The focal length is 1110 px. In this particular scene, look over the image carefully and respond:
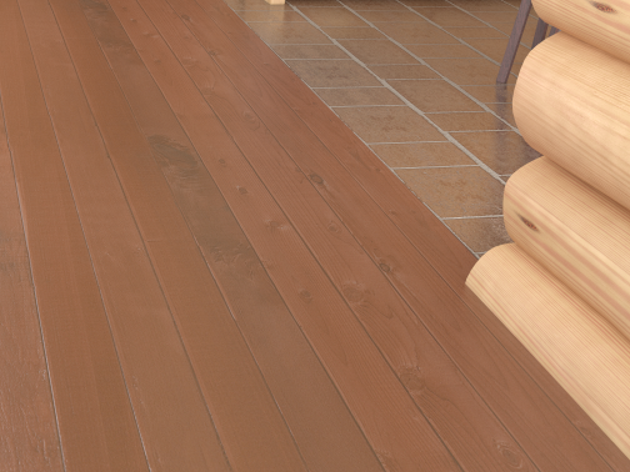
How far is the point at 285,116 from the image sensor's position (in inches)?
204

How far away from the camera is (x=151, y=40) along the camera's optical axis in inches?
244

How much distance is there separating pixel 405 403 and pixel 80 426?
871 mm

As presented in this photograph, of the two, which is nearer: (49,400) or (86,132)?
(49,400)

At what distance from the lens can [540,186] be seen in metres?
3.49

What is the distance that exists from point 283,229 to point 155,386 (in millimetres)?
1144

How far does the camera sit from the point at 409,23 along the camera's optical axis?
7.09 metres

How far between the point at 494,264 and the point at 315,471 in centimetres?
120

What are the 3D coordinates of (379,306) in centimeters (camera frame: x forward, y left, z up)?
(354, -20, -22)

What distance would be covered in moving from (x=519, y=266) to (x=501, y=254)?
0.10 metres

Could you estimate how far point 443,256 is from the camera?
3.92 m

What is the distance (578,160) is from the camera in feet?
10.5

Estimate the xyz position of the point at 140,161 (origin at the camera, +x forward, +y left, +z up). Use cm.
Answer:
(450, 71, 30)

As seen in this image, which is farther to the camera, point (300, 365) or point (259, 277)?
point (259, 277)

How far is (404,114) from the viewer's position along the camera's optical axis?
536 cm

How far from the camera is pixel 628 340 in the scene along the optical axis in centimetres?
313

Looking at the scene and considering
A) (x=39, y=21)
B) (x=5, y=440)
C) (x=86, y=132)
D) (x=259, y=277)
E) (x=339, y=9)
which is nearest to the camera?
(x=5, y=440)

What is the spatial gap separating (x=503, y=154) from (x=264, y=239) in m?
1.49

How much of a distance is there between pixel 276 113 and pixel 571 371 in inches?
95.9

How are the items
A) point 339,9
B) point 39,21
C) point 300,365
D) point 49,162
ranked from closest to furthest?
point 300,365
point 49,162
point 39,21
point 339,9

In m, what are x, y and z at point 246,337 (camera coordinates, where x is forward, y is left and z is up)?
(3.29, 0.20, -0.30)

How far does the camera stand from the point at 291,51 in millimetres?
6232

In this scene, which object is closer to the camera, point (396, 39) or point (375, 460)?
point (375, 460)
